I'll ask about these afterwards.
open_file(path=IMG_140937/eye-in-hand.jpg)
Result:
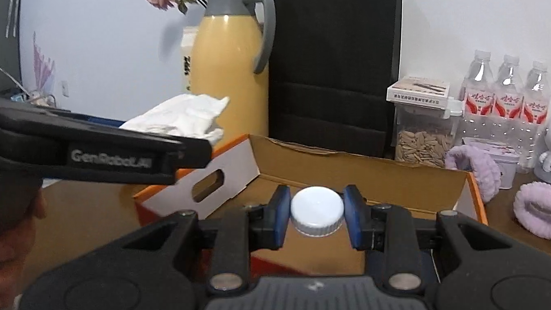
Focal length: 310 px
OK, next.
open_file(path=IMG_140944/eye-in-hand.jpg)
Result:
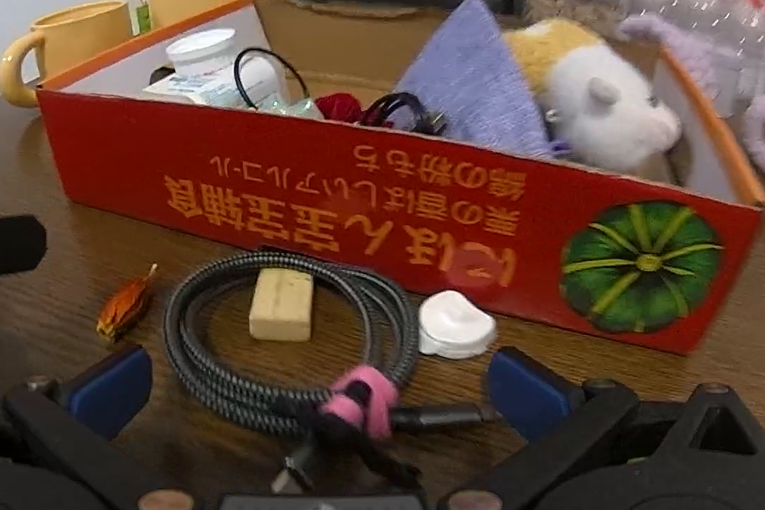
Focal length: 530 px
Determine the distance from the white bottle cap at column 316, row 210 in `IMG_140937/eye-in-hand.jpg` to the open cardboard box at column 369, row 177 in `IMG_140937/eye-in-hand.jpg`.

About 0.297 m.

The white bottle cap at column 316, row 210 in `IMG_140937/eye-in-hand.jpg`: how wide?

Maybe 0.020 m.

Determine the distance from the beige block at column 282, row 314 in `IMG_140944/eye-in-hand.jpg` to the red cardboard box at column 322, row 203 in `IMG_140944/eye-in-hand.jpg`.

Estimated: 0.044 m.

